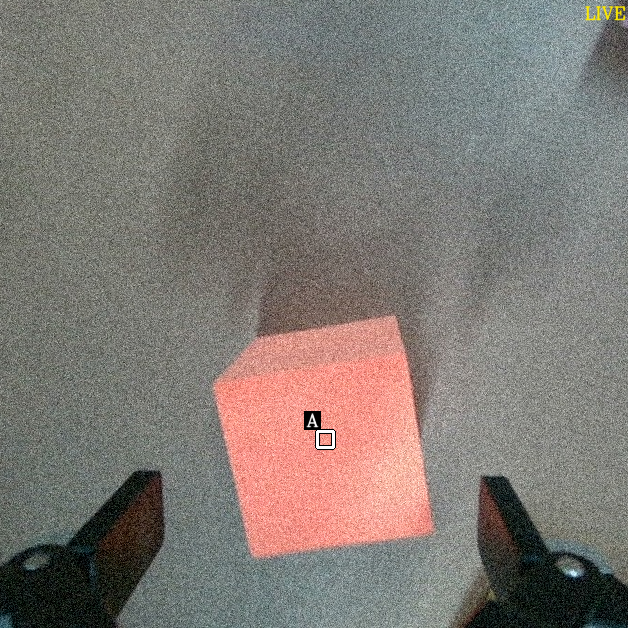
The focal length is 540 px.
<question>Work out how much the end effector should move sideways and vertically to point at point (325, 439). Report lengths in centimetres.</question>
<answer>right 0.1 and up 1.9</answer>
